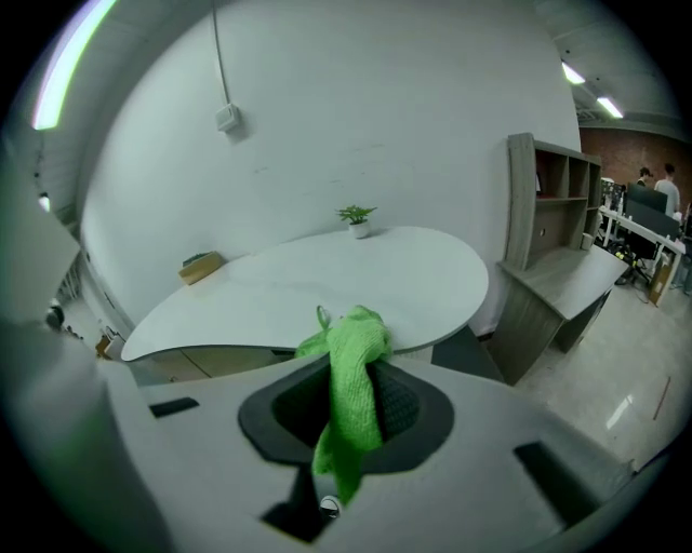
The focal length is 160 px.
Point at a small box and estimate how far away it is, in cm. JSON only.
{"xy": [205, 266], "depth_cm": 62.7}
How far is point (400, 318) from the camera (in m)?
0.175
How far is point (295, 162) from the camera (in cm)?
52.7
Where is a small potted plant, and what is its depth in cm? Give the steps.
Location: (359, 225)
Edges: (353, 235), (357, 206)
Span in the image = √((357 - 353)² + (235 - 206)²) = 29 px
Physical span ≈ 8.1 cm
Distance = focal length × physical span / span in the image = 160 × 8.1 / 29 = 44.7 cm
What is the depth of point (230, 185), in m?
0.562
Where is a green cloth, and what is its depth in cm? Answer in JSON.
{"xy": [359, 338], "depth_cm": 9.5}
